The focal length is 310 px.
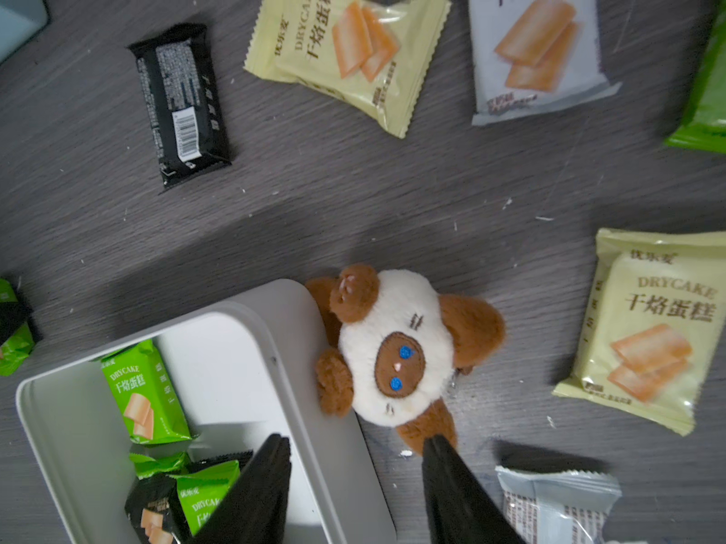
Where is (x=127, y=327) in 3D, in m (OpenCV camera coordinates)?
(-0.183, 0.041, 0.239)

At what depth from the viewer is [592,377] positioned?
0.14 m

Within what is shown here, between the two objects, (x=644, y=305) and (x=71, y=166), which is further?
(x=71, y=166)

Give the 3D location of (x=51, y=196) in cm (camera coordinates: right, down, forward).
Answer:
(-24.3, -5.4, 24.0)

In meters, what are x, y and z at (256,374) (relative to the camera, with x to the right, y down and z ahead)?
(-0.070, 0.064, 0.203)

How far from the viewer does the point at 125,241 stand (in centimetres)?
22.5

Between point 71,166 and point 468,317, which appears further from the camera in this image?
point 71,166

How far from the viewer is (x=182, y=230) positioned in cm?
20.8

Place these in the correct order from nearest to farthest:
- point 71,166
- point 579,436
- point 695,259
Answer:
point 695,259 < point 579,436 < point 71,166

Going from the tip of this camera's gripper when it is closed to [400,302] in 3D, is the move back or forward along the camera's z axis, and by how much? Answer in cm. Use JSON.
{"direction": "forward", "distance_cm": 4.3}

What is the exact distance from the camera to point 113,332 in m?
0.24

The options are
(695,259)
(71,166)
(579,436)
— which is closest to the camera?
(695,259)

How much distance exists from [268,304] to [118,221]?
0.16 meters

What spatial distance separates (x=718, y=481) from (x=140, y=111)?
0.37 meters

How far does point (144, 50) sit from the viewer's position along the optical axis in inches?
7.01

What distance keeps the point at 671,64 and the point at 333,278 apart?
173mm

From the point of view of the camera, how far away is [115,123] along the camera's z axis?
21.0cm

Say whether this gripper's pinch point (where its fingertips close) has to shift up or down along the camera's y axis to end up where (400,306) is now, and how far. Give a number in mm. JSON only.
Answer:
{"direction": "up", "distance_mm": 37}

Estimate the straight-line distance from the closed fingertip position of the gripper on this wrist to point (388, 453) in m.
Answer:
0.11

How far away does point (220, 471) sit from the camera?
0.19 metres

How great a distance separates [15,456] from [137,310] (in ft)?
0.84

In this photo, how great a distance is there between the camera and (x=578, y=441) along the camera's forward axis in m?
0.16

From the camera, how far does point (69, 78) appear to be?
216 mm

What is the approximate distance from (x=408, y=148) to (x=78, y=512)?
0.29 m

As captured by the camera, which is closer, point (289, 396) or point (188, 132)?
point (289, 396)

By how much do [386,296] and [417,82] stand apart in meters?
0.10

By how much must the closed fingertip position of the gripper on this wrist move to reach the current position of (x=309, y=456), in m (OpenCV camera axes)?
(-0.025, 0.025, 0.039)
